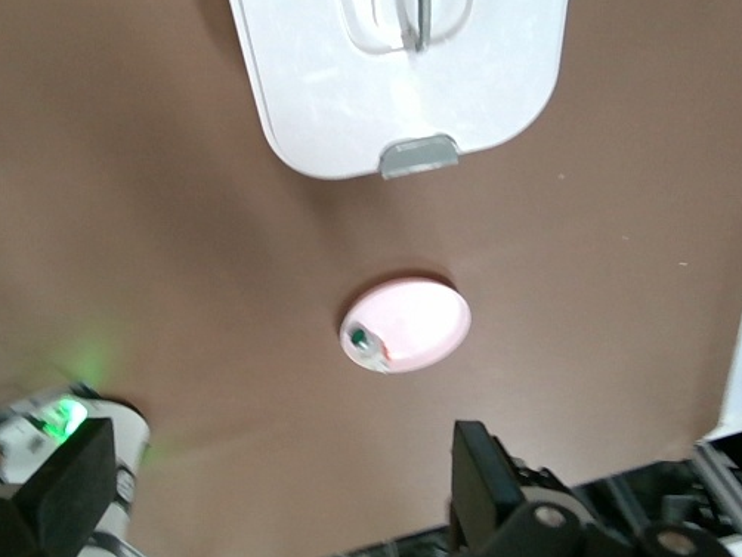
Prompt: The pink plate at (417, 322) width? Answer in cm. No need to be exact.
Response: Maybe 19 cm.

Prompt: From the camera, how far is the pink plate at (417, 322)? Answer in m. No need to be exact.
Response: Somewhere near 0.82 m.

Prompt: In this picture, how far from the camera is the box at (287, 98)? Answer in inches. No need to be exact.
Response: The camera is 17 in from the box at (287, 98).

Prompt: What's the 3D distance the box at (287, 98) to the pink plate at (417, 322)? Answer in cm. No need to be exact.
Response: It's about 48 cm.

